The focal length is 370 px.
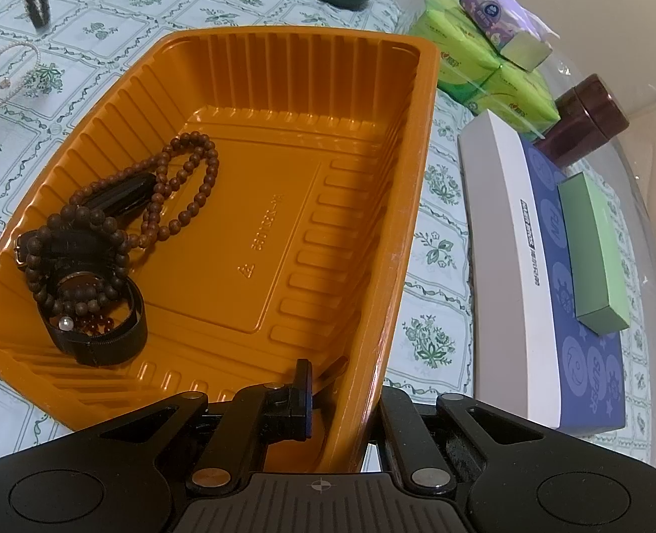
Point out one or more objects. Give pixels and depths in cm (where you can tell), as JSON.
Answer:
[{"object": "purple pack", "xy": [496, 18], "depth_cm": 41.3}, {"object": "orange tray", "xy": [301, 82], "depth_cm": 24.4}, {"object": "black band", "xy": [111, 329]}]

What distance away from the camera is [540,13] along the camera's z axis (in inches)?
37.48

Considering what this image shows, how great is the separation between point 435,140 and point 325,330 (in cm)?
29.6

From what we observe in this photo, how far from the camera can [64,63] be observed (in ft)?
0.774

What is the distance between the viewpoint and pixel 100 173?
20.0cm

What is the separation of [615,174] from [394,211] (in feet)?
3.784

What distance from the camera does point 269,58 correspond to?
0.770 feet

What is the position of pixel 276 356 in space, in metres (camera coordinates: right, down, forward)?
(-0.025, 0.044, 0.177)

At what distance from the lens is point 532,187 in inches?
14.61

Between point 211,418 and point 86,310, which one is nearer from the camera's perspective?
point 211,418

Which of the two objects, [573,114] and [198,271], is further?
[573,114]

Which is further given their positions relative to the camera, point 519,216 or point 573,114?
point 573,114

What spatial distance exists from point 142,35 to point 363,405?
0.376 m

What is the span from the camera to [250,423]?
0.074 meters

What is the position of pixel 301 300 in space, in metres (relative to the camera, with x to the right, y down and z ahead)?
(-0.013, 0.017, 0.191)

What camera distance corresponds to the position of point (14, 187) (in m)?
0.187

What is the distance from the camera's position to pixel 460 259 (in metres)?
0.341

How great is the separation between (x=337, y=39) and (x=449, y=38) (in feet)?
0.927
